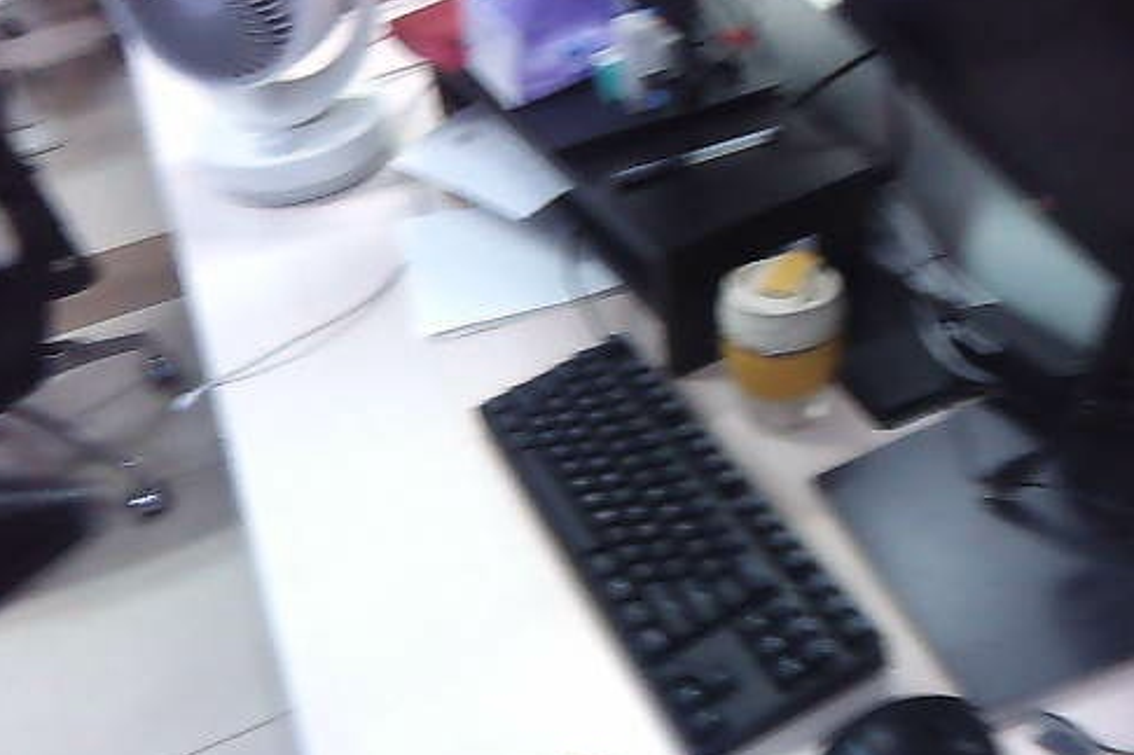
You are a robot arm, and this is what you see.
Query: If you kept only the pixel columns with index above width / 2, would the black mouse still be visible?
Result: Yes.
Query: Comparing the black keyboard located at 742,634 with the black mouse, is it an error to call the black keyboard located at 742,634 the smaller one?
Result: Yes.
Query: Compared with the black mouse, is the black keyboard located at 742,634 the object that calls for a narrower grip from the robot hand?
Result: No.
